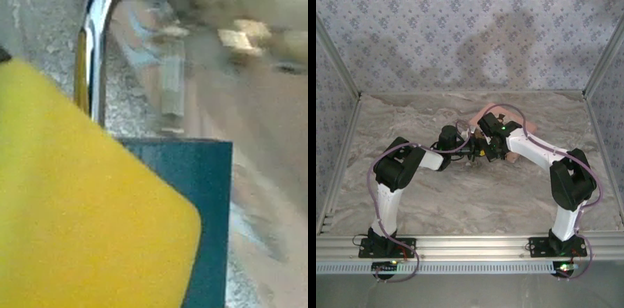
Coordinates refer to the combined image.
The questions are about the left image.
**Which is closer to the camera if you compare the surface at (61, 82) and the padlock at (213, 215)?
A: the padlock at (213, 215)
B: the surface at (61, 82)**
A

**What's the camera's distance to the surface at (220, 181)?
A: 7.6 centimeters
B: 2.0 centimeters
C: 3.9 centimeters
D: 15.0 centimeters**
A

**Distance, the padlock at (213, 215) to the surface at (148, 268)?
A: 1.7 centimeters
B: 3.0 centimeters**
A

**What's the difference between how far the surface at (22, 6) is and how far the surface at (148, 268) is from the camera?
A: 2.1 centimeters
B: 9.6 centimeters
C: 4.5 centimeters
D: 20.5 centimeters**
B

